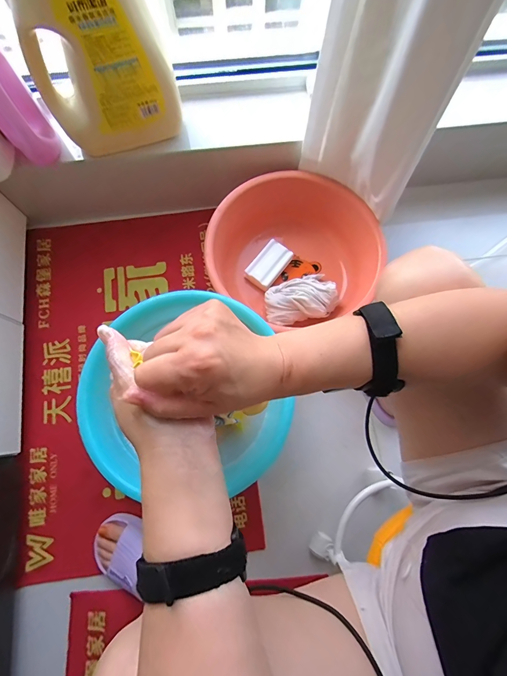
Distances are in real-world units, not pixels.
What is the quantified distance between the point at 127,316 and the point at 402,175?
1.813 ft

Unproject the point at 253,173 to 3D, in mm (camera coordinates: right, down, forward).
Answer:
(-1, -408, 808)

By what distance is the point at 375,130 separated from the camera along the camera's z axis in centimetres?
52.9

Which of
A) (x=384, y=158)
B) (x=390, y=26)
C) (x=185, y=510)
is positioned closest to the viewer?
(x=185, y=510)

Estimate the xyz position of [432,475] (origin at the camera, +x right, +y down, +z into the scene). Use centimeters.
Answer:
(21.7, 16.7, 39.5)

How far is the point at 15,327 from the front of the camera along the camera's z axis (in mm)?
687

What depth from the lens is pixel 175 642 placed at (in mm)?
194

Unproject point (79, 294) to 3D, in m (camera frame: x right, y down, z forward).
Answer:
(-0.416, -0.104, 0.778)

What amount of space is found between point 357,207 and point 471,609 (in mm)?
680

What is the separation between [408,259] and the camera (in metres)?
0.35

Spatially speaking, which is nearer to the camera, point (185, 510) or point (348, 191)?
point (185, 510)

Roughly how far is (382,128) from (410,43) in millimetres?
125

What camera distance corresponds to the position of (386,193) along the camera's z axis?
61.7 cm

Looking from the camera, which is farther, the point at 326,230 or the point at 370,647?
the point at 326,230

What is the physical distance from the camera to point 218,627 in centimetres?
19.7

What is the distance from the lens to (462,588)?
0.976 feet

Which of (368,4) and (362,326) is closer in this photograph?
(362,326)

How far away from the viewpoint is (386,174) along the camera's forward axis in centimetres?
58.3

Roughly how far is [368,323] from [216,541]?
0.649ft

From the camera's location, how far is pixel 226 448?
633 mm

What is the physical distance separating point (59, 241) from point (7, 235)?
0.13 metres

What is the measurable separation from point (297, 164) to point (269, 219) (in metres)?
0.13

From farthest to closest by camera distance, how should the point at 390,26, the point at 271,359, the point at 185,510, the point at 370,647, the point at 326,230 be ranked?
the point at 326,230 > the point at 390,26 > the point at 370,647 > the point at 271,359 > the point at 185,510
